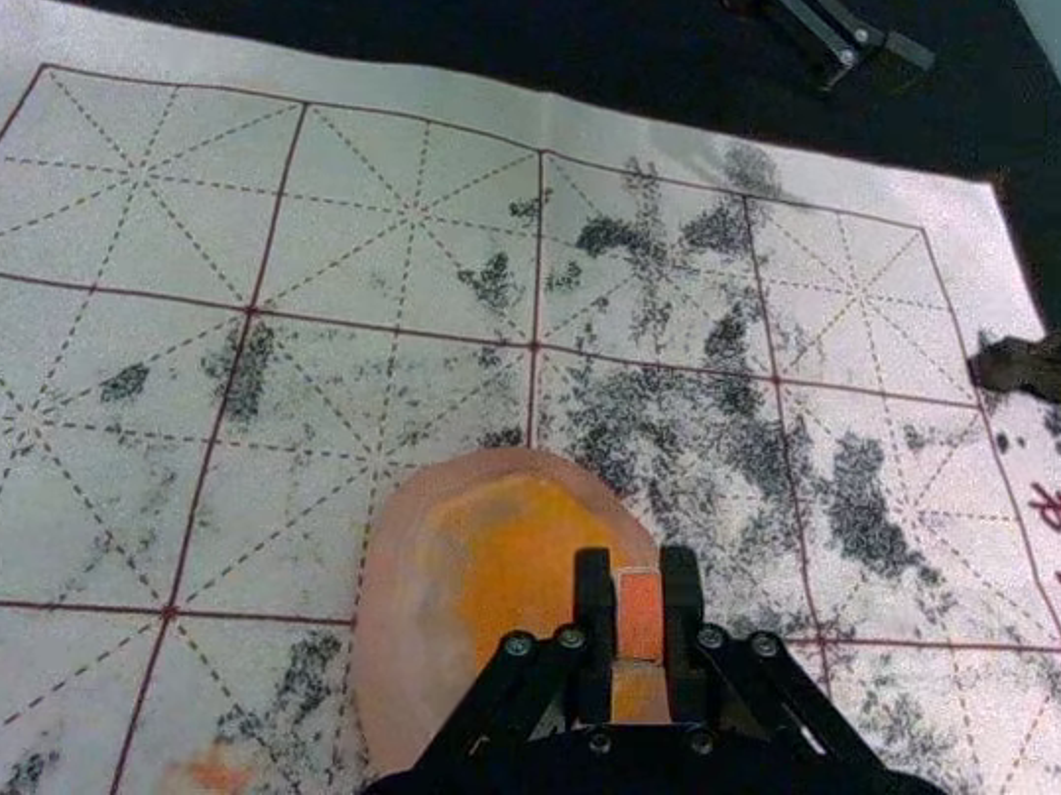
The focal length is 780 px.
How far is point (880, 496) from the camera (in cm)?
29.4
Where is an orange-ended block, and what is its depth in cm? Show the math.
Position in the image: (638, 589)
Edge pixels: (639, 569), (639, 660)
Apparent size = 660 - 569 = 91 px
Real size ≈ 1.7 cm
Depth = focal length · real size / apparent size = 780 · 1.7 / 91 = 14.6 cm
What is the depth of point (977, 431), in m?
0.33
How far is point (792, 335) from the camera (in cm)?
32.6
